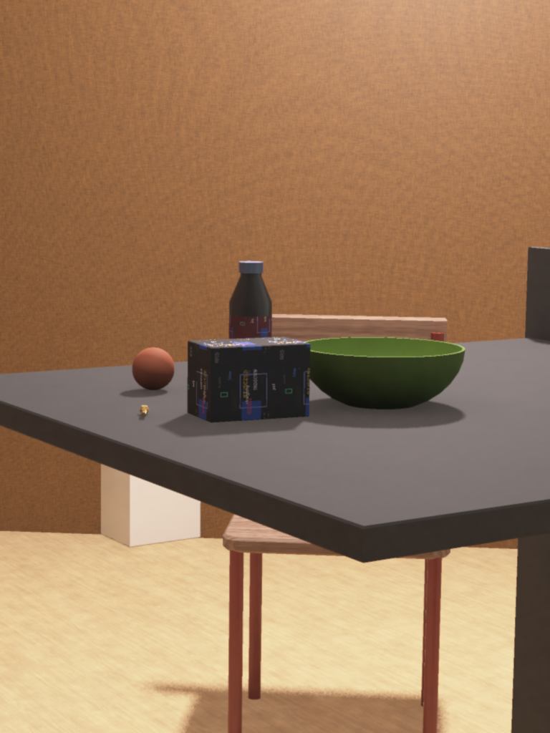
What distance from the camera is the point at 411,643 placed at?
3.809 meters

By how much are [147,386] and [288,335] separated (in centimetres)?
142.9

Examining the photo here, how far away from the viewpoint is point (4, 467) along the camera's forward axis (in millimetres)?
4869

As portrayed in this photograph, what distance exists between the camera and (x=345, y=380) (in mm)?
1740

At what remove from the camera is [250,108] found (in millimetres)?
4653

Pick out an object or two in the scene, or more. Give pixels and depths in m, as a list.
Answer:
- bowl (383, 373): 1.722 m

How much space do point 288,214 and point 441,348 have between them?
285.5 cm

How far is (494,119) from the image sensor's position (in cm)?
459.3

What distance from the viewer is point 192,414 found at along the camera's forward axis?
1.724 meters

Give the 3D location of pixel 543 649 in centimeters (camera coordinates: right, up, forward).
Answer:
(44.1, -46.6, 254.5)

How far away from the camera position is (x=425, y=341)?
188.7 centimetres

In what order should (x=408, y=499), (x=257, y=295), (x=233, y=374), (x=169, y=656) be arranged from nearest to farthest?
1. (x=408, y=499)
2. (x=233, y=374)
3. (x=257, y=295)
4. (x=169, y=656)

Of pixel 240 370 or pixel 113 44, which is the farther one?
pixel 113 44

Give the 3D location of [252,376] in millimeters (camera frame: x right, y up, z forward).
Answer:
(-25, -11, 1688)

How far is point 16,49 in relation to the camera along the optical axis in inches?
184.76

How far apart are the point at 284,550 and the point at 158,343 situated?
190.6 cm

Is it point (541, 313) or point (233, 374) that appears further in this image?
point (541, 313)

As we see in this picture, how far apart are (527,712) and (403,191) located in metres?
2.335
